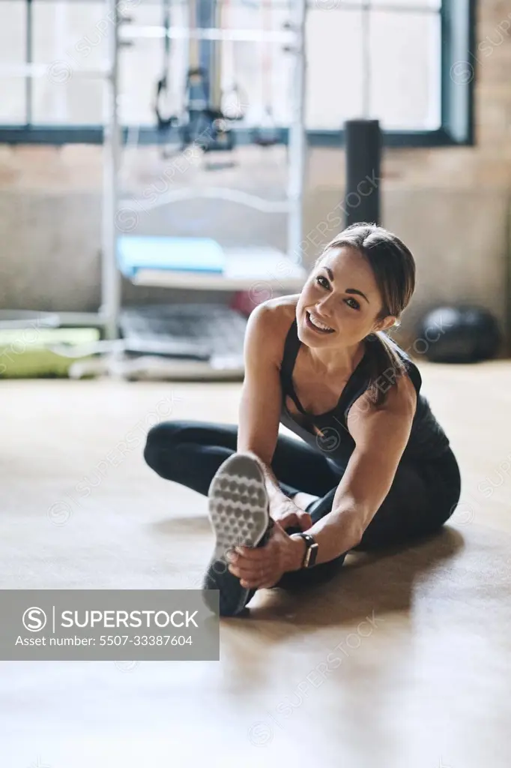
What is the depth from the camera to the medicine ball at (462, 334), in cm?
780.6
